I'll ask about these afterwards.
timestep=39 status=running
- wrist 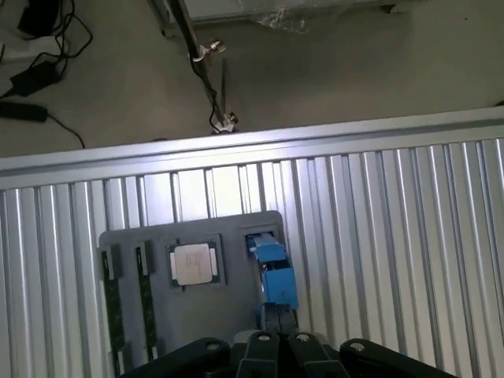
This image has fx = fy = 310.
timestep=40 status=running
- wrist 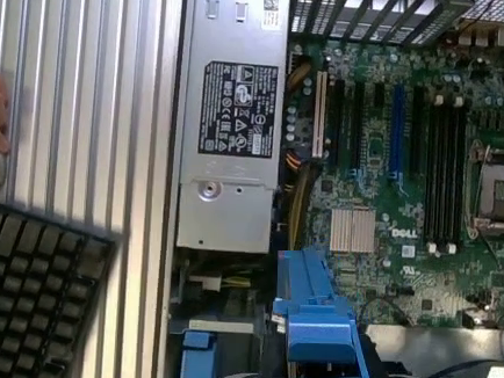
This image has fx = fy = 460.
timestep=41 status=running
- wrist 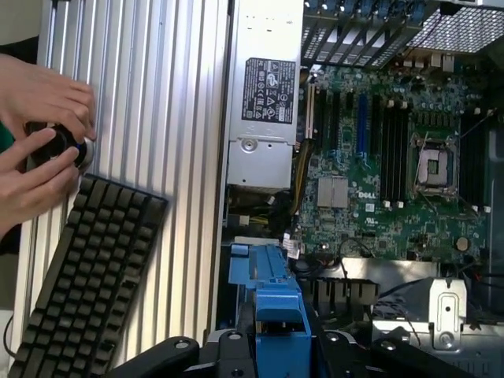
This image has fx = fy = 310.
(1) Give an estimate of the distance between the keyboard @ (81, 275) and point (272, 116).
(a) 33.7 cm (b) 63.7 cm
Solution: (a) 33.7 cm
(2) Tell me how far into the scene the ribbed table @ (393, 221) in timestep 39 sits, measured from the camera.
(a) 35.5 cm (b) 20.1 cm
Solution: (a) 35.5 cm
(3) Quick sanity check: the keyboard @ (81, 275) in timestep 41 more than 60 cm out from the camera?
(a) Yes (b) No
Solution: (b) No
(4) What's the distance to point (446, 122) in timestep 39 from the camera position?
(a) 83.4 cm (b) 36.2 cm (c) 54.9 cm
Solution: (b) 36.2 cm
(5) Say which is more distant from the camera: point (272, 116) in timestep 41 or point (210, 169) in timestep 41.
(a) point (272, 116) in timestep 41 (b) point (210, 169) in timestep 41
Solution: (b) point (210, 169) in timestep 41
